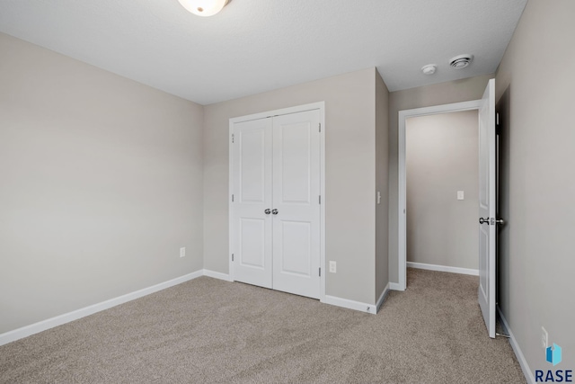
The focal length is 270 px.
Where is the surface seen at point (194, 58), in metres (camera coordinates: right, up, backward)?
(-0.85, 1.23, -2.50)

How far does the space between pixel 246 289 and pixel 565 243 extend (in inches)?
113

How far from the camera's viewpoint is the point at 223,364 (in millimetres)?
1865

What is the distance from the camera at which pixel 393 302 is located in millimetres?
2885

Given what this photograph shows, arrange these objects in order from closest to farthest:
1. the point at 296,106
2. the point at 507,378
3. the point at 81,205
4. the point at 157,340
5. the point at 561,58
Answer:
the point at 561,58
the point at 507,378
the point at 157,340
the point at 81,205
the point at 296,106

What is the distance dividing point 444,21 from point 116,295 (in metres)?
3.81

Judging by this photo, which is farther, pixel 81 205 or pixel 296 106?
pixel 296 106

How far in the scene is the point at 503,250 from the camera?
2.33m

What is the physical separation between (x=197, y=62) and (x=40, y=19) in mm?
1109

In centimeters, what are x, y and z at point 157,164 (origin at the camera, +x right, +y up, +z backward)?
(-155, 33, -326)

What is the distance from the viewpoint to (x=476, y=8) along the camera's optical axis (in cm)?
181

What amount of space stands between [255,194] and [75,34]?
7.20 ft

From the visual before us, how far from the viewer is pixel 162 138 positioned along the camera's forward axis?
3.31m

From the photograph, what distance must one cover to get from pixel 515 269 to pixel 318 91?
234 centimetres

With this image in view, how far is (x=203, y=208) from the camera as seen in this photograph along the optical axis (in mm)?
3865

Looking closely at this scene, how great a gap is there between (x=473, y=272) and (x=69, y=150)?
5033 mm

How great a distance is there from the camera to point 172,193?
345 cm

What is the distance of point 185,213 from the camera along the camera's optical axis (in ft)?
11.9

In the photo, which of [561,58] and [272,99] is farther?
[272,99]

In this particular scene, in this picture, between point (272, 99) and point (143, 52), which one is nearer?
point (143, 52)

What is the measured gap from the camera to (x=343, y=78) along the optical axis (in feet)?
9.24

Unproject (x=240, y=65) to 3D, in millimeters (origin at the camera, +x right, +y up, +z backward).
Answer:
(-457, 1226, -2645)

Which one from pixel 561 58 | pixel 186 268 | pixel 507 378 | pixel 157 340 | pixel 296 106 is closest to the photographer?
pixel 561 58
